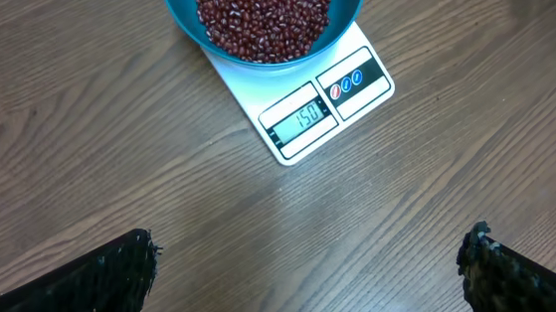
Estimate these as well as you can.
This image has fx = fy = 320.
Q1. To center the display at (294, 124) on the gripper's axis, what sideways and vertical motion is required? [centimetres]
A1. Left: 1.8 centimetres, then down: 6.6 centimetres.

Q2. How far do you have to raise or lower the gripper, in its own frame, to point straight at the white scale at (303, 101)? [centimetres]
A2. Down: 4.5 centimetres.

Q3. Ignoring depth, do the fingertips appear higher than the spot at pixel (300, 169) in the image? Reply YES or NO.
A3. NO.

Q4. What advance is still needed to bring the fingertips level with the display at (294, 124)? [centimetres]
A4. 23.2 centimetres.

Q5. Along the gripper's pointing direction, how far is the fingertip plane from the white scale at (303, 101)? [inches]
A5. 9.6 inches.

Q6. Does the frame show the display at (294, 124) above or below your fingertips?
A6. Above.

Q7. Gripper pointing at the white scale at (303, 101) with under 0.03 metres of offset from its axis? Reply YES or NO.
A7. NO.

